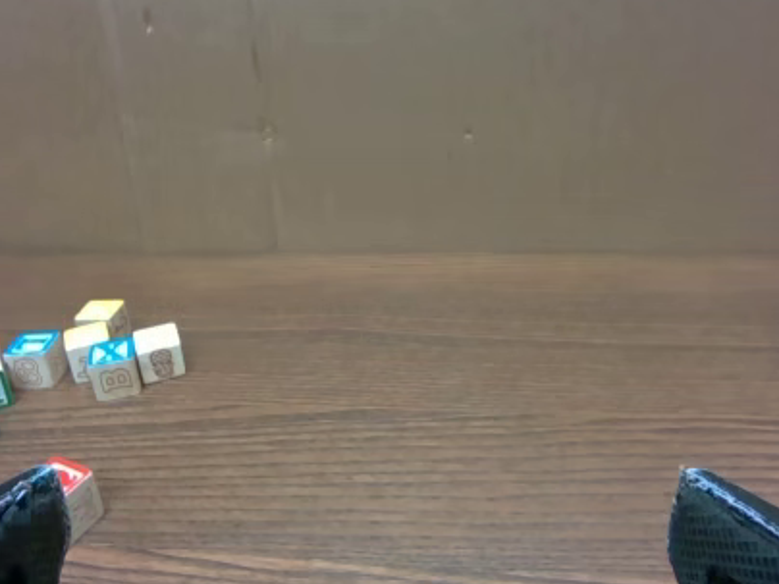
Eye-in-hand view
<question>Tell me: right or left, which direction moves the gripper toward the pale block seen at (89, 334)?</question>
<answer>left</answer>
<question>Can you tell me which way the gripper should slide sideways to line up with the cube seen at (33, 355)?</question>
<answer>left</answer>
